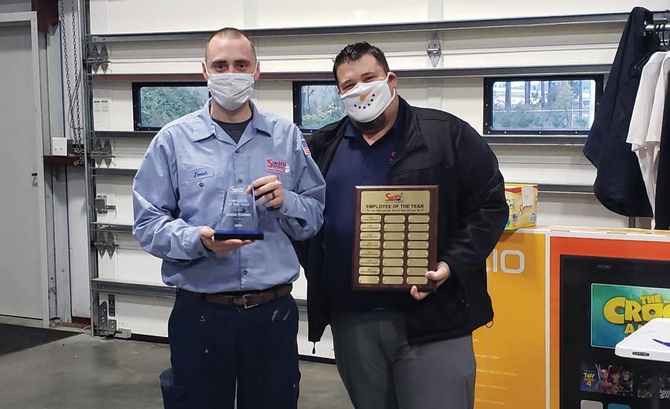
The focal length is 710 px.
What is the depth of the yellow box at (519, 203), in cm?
334.6
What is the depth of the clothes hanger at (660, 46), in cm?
383.0
